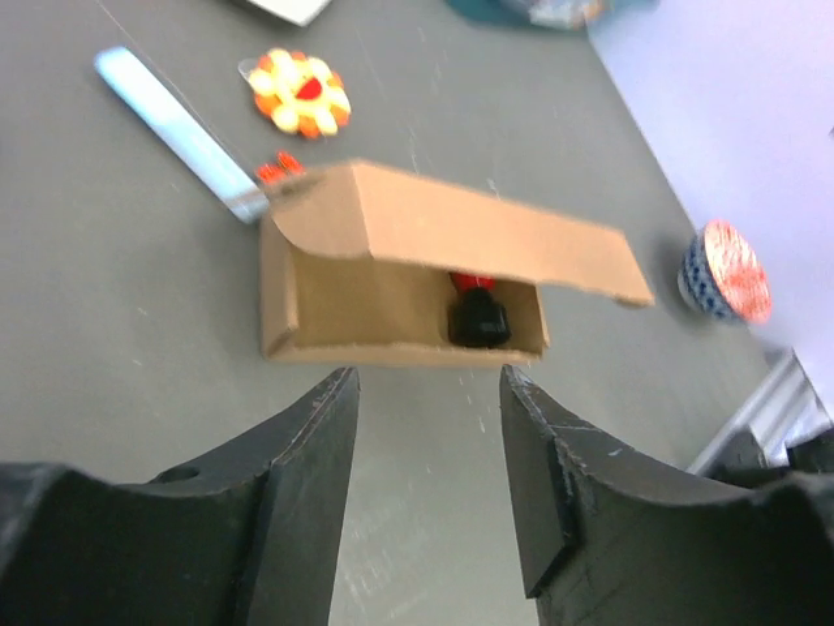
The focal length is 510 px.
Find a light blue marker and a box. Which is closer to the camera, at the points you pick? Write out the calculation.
Light blue marker: pixel (120, 68), depth ≈ 28.6 cm
Box: pixel (362, 240), depth ≈ 18.8 cm
Compare the depths: 18.8 < 28.6
Closer: box
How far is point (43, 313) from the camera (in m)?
0.24
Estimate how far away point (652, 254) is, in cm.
56.9
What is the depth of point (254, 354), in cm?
29.0
